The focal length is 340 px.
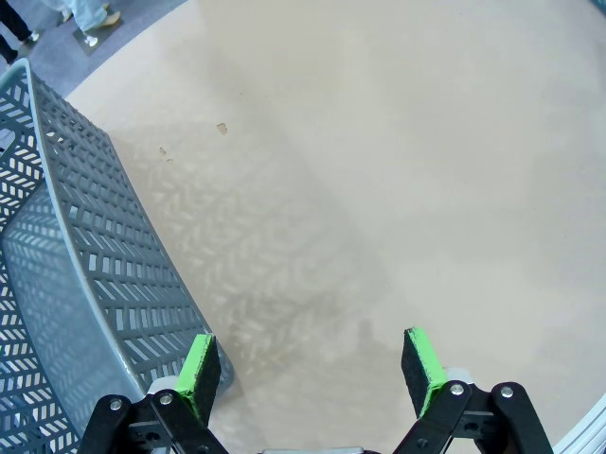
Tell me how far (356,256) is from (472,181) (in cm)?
11.2

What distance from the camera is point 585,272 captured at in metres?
0.22

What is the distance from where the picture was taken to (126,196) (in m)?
0.26

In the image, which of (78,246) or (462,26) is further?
(462,26)

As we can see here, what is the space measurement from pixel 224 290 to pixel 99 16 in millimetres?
1958

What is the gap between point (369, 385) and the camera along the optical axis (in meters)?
0.23

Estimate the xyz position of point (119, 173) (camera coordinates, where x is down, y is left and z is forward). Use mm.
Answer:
(-49, 162, 273)

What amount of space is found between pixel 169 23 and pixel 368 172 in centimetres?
28.4

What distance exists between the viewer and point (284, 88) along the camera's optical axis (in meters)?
0.28

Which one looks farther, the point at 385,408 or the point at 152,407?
the point at 385,408

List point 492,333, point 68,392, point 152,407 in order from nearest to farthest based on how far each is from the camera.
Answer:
1. point 152,407
2. point 492,333
3. point 68,392

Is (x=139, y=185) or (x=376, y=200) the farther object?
(x=139, y=185)

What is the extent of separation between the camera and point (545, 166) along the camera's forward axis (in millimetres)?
240

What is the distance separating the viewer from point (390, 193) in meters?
0.25

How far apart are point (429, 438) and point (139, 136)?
32.5 centimetres

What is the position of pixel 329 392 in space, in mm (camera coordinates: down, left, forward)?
(122, -20, 235)

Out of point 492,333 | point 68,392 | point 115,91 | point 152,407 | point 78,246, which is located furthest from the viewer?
point 115,91

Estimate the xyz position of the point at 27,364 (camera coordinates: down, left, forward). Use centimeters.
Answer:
(13.9, 28.0, 24.9)

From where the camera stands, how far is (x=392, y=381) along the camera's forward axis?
23.0 cm

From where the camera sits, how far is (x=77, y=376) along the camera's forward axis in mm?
260

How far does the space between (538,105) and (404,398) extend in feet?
0.92

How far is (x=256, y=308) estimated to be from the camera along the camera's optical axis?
253mm

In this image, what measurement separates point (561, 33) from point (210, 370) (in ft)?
1.47
